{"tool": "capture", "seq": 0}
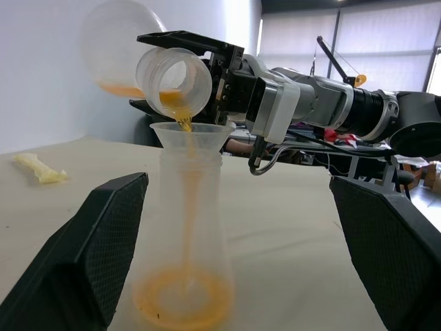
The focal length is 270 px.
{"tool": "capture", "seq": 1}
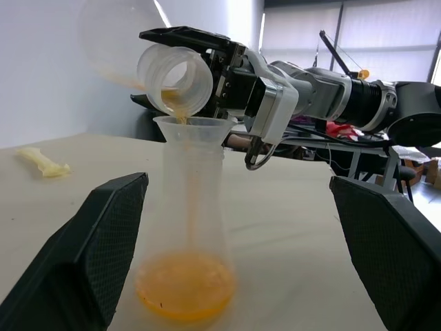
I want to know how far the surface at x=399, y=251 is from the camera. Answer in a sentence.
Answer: Looking through the camera, the surface at x=399, y=251 is about 2.5in away.
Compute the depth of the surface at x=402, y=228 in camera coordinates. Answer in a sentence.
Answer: From the viewpoint of this photo, the surface at x=402, y=228 is 2.5in away.
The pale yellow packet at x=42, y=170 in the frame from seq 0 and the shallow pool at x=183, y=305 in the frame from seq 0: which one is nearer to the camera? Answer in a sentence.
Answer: The nearer to the camera, of the pale yellow packet at x=42, y=170 in the frame from seq 0 and the shallow pool at x=183, y=305 in the frame from seq 0, is the shallow pool.
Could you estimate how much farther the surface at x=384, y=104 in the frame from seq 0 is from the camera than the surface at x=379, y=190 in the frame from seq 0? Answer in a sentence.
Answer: The offset in depth of the surface at x=384, y=104 in the frame from seq 0 relative to the surface at x=379, y=190 in the frame from seq 0 is 8.7in.
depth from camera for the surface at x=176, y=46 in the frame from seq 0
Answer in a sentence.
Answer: From the lens, the surface at x=176, y=46 in the frame from seq 0 is about 8.1in away.
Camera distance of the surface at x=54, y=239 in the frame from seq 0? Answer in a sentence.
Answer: From where the picture was taken, the surface at x=54, y=239 in the frame from seq 0 is about 2.4in away.
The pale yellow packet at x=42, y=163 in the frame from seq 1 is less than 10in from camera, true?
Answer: nope
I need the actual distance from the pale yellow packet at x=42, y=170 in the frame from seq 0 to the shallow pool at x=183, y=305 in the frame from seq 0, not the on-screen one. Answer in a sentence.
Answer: The vector from the pale yellow packet at x=42, y=170 in the frame from seq 0 to the shallow pool at x=183, y=305 in the frame from seq 0 has a length of 16.5in.
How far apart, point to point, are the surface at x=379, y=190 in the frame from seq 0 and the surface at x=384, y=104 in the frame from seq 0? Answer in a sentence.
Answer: In the real scene, the surface at x=379, y=190 in the frame from seq 0 and the surface at x=384, y=104 in the frame from seq 0 are separated by 10.6in, point to point.
